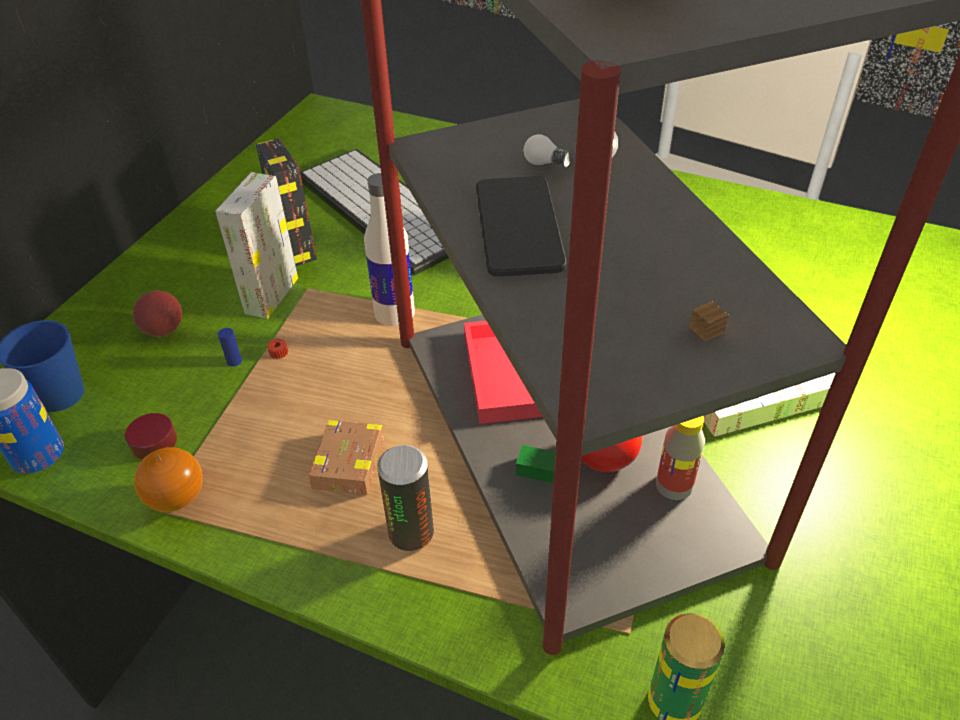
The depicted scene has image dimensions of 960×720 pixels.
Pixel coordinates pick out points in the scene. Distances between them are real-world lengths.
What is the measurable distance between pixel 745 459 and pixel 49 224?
102.3cm

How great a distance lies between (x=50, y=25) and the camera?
3.799 feet

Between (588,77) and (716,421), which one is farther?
(716,421)

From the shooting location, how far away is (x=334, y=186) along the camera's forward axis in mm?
1499

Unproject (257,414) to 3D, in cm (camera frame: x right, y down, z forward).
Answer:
(-29.5, 7.2, 114.1)

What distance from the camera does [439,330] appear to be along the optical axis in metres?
1.23

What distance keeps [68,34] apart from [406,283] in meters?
0.59

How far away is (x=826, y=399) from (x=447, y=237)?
0.39m

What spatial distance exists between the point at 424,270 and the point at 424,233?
0.260ft

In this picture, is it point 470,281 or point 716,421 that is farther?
point 716,421

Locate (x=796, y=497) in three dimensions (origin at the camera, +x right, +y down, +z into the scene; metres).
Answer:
(0.320, 0.139, 0.869)

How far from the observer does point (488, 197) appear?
900 millimetres

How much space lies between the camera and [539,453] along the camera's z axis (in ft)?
3.39

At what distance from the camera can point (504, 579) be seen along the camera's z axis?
3.147 ft

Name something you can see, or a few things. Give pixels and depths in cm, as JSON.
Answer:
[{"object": "ball", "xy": [157, 313], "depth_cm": 121.1}, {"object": "box", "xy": [346, 457], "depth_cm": 105.2}]

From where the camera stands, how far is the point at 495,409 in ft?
3.56

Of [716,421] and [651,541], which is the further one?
[716,421]

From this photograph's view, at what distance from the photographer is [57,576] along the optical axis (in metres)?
1.47
